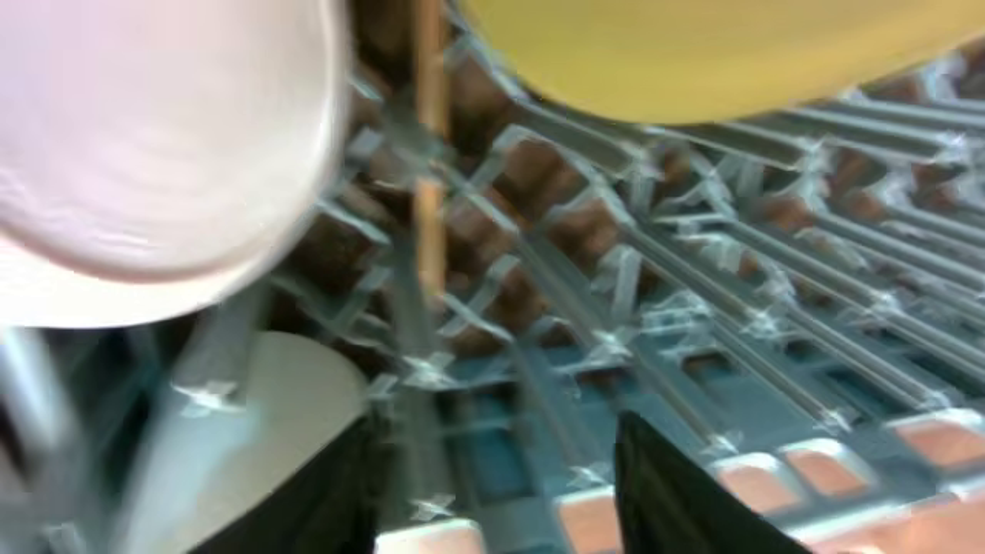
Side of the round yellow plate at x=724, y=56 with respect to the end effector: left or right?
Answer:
Right
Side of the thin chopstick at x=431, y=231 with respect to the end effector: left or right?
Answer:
Left
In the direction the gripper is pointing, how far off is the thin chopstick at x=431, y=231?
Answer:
Roughly 9.7 cm
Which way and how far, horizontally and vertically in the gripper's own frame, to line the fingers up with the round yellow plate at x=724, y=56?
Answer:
3.7 cm right, 7.0 cm up
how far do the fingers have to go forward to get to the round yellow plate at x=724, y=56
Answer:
Roughly 1.4 cm
